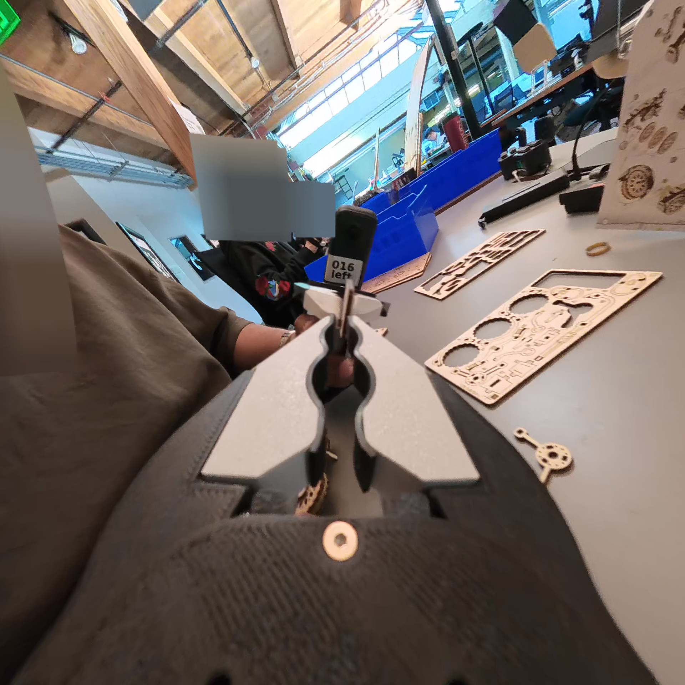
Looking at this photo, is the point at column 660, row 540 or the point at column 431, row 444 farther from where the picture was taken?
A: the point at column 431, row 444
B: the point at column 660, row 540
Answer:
B
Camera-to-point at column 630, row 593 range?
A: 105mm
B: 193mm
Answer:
A
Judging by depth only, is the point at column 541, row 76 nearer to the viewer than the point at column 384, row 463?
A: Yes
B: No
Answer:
B
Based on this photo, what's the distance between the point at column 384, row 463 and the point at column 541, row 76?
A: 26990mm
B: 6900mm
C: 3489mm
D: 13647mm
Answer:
C
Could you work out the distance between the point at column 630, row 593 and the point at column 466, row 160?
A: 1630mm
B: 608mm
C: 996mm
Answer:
C
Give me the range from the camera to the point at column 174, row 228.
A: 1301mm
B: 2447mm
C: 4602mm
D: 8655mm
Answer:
C
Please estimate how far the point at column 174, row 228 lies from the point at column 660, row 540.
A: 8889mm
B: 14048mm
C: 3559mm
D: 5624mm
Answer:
D
